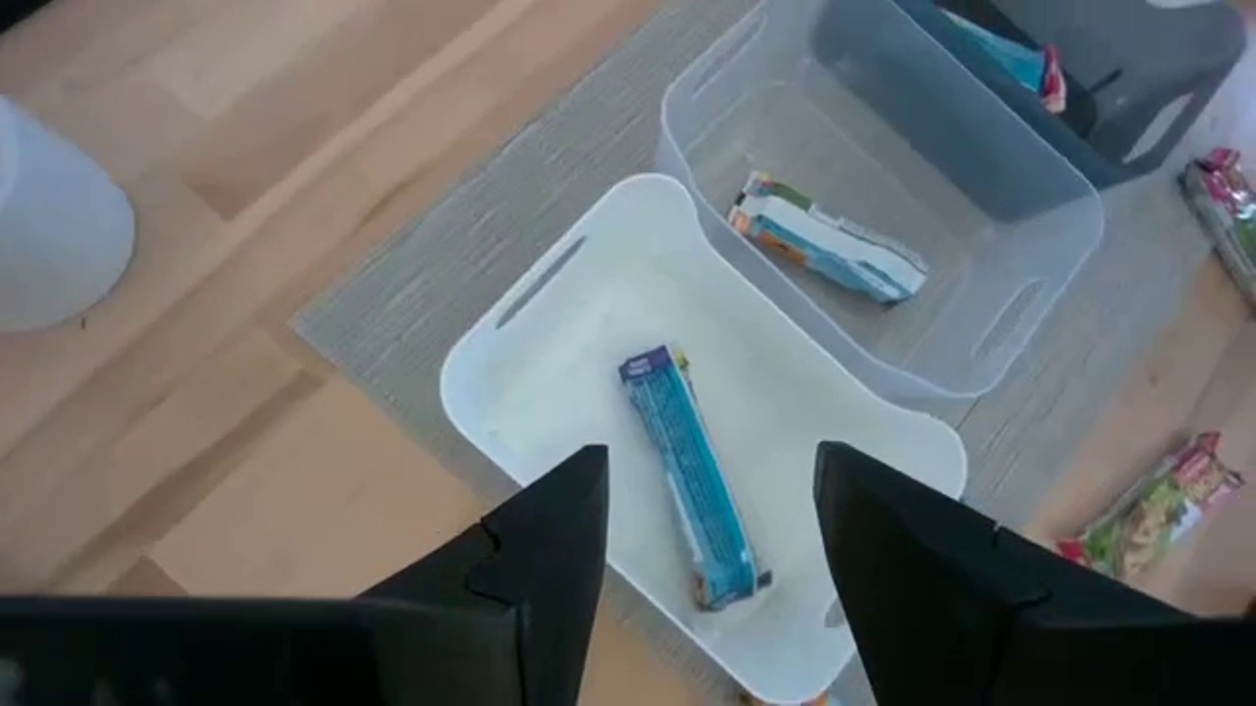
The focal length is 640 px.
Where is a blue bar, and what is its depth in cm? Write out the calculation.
Location: (691, 481)
Edge pixels: (635, 358), (739, 601)
Span in pixels = sqrt((739 - 635)^2 + (601 - 358)^2) = 264 px
Actual span: about 13.2 cm
Distance = focal length * actual span / span in pixels = 640 * 13.2 / 264 = 32.0 cm
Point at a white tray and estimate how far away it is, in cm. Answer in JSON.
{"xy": [530, 373], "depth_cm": 32.6}
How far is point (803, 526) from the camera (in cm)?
34.1
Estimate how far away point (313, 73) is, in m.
0.340
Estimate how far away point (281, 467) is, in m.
0.301
